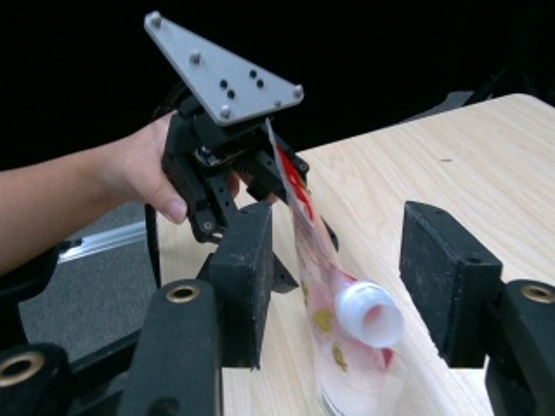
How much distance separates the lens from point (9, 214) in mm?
331

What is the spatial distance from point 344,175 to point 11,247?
1.175 ft

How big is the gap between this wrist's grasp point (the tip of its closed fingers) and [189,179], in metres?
0.16

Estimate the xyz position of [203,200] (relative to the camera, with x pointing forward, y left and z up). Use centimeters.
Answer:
(25.2, 4.8, 0.5)

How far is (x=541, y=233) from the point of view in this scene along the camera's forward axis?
370 millimetres

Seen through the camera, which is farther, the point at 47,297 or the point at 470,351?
the point at 47,297

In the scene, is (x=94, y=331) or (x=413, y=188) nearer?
(x=413, y=188)

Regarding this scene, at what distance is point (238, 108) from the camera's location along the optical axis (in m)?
0.22

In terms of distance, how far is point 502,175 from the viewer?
0.44 metres

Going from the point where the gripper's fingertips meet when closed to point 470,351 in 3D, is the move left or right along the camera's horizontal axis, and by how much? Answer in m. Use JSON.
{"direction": "right", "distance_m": 0.023}

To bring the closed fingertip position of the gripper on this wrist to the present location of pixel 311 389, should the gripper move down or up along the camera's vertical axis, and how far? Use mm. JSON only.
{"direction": "down", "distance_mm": 136}

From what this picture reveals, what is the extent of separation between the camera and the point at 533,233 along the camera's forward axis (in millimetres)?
372

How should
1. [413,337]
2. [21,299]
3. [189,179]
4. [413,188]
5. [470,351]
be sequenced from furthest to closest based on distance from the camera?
[413,188] > [21,299] > [413,337] > [189,179] > [470,351]

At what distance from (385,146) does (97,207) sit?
37.0cm

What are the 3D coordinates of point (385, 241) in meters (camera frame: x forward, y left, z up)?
(0.397, -0.117, -0.036)

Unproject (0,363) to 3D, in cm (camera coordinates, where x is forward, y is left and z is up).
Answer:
(5.8, 4.0, -2.3)

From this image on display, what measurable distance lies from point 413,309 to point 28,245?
1.143 ft

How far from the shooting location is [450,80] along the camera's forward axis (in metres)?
1.38

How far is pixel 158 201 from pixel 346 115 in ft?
3.57

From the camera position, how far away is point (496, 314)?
68 mm

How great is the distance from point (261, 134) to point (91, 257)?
1.26 meters

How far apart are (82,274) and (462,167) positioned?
4.046 feet

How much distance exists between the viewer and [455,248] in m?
0.07

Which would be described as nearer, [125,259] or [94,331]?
[94,331]

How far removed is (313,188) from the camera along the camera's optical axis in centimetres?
48.1

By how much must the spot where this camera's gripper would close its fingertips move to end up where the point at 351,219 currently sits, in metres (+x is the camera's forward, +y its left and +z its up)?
(0.318, -0.068, -0.004)

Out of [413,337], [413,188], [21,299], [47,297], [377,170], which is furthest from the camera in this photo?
[47,297]
